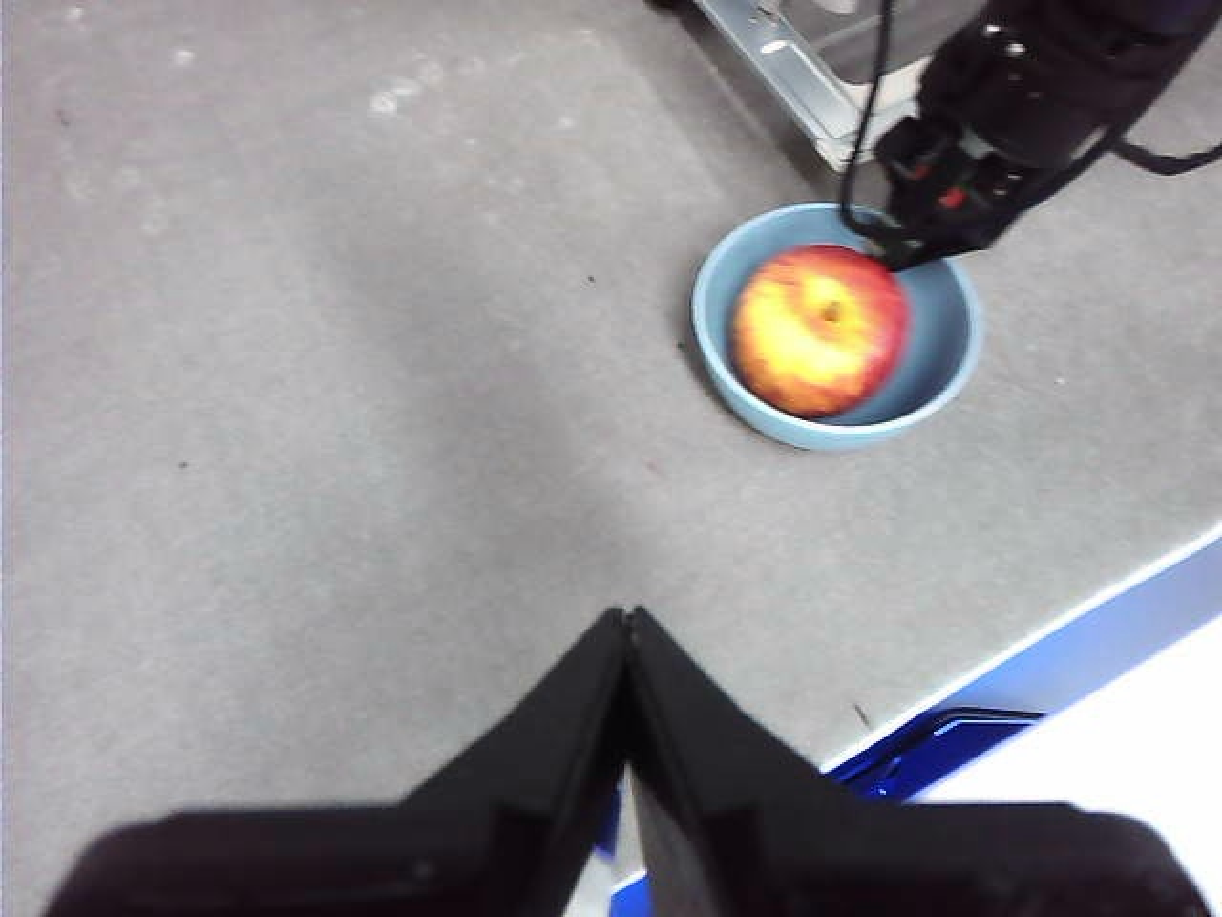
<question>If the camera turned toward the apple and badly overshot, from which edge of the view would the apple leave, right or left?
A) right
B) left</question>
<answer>B</answer>
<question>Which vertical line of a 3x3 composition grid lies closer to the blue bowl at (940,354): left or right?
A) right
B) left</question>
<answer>A</answer>
